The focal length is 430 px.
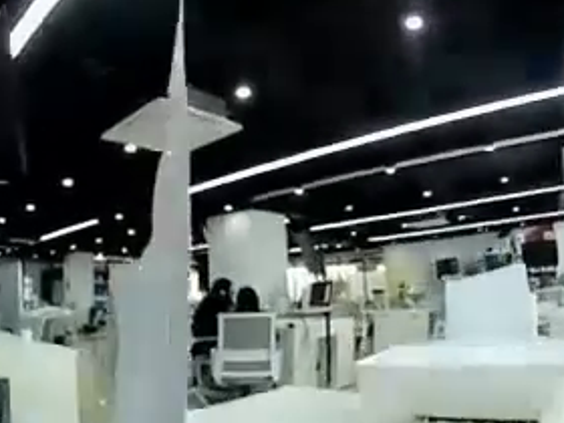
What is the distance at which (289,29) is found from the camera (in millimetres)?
2983

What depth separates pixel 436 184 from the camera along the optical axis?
6270mm

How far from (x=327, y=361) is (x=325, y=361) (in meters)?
0.021

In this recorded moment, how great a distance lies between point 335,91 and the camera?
3.862 metres

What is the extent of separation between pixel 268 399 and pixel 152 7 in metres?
2.539

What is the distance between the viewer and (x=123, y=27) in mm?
2680

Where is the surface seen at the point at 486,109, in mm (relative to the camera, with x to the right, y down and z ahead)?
(2029, -971, 3679)

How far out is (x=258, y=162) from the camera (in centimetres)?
505.9

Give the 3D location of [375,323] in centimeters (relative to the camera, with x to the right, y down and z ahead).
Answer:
(131.9, 143.0, 551.8)

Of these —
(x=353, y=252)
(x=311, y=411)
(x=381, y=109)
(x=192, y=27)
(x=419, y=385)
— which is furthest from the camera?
(x=353, y=252)

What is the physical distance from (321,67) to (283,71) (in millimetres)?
331

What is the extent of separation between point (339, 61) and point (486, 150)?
2683mm

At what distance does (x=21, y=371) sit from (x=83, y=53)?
2357mm

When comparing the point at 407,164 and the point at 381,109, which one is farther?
the point at 407,164

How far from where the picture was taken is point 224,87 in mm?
3628

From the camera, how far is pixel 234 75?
11.434ft

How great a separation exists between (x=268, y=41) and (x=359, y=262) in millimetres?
3776

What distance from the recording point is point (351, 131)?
4.441 metres

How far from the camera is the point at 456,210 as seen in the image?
6203 millimetres

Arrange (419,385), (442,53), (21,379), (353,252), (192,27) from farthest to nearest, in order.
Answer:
(353,252) > (442,53) > (192,27) > (21,379) > (419,385)

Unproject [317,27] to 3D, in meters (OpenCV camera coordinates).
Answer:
(0.343, -1.356, 2.984)

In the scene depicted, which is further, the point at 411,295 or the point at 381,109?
the point at 411,295

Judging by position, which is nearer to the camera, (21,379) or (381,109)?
(21,379)
